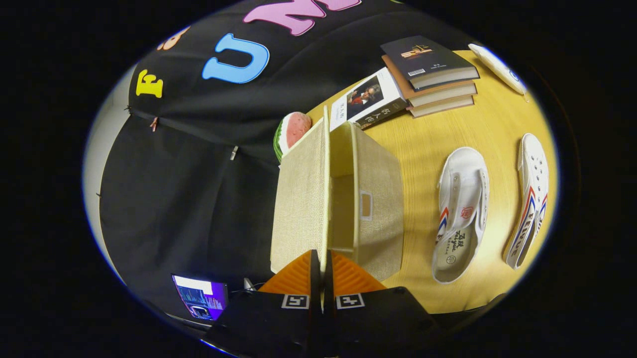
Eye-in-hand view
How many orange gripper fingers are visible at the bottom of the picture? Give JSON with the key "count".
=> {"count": 2}
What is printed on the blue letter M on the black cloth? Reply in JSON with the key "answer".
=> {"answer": "The letter M is pink, not blue, and no printing can be made out on it."}
Need the closer of the single book seen at x=366, y=102 and the yellow wooden table seen at x=428, y=139 to the camera.
=> yellow wooden table
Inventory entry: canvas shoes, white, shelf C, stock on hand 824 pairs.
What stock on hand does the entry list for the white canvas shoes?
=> 824 pairs
If I'm looking through this camera, how far away is the beige fabric storage box seen at x=371, y=199? (Unit: metres) Digits only.
=> 0.198
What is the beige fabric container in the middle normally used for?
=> It is normally used for storing household items and keeping them tidy.
